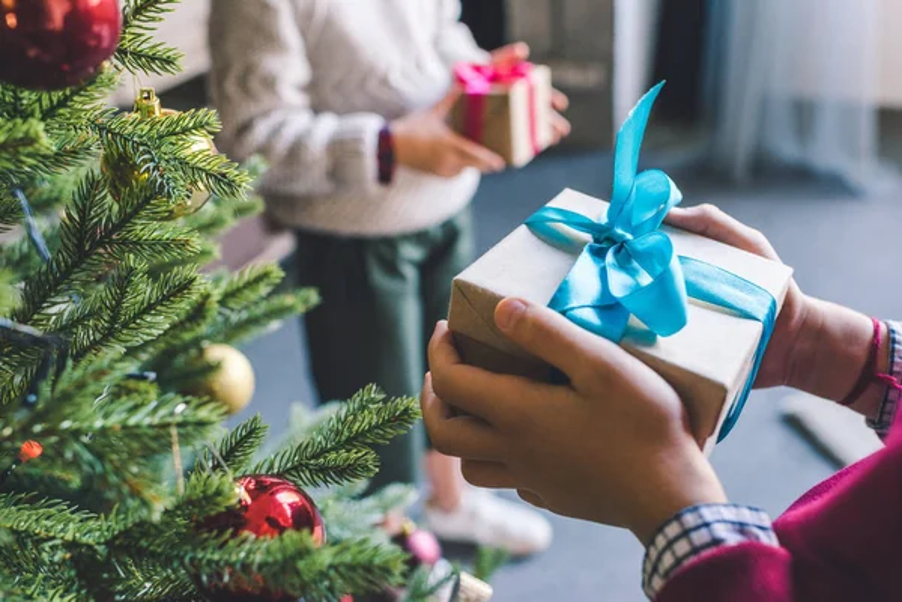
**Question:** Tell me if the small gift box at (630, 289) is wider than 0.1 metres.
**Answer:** Yes

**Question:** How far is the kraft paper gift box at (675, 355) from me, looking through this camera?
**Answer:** 57.5 centimetres

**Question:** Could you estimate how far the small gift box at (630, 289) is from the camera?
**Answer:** 58.6 centimetres

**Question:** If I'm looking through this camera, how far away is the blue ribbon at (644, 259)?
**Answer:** 60.8 centimetres

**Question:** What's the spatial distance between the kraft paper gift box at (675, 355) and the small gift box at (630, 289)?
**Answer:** 3.7 centimetres

